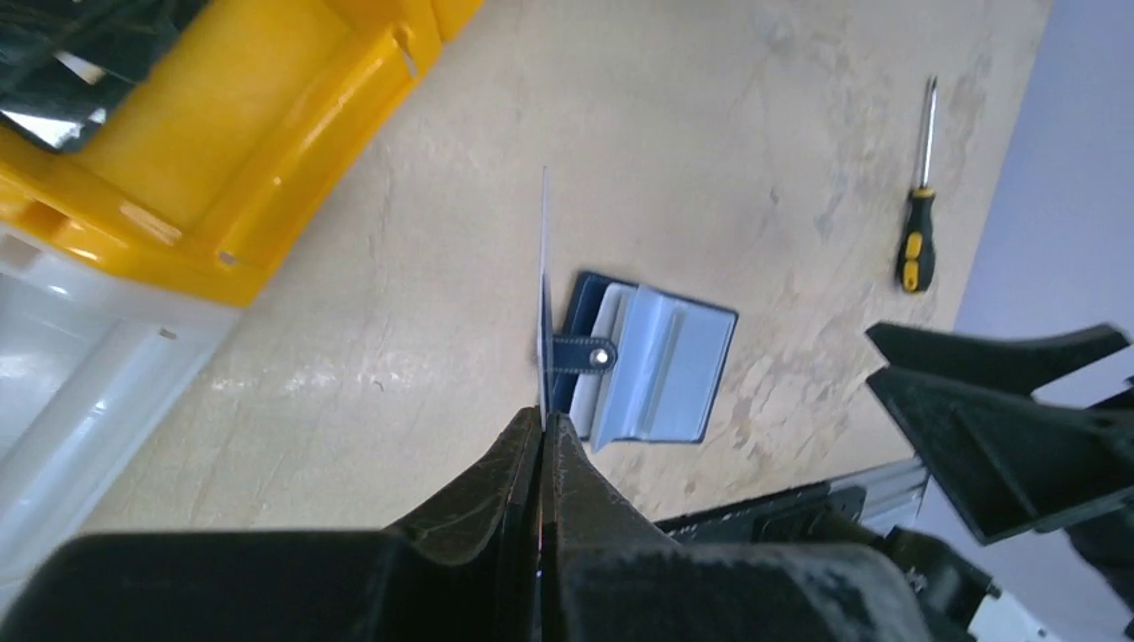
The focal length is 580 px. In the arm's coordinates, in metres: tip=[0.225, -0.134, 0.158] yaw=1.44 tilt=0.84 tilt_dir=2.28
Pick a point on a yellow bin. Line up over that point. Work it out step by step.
Yellow bin: pixel (178, 206)
Spot straight below the gripper: (362, 310)
Gap right in the image: about -0.065 m
Gap up in the image: about 0.050 m
Image right, in the arm's axes = (cos(yaw), sin(yaw)) = (cos(1.44), sin(1.44)) = (0.130, 0.991)
Image up, in the arm's axes = (-sin(yaw), cos(yaw)) = (-0.991, 0.130)
Move = gap right * image right + gap up * image up = -0.065 * (0.130, 0.991) + 0.050 * (-0.991, 0.130) = (-0.058, -0.058) m
New position = tip + move = (0.225, -0.134) + (-0.058, -0.058) = (0.167, -0.192) m
Distance to move = sqrt((-0.058)^2 + (-0.058)^2) = 0.082 m
Lined up before moving (within 0.02 m)? 0.082 >= 0.02, so no
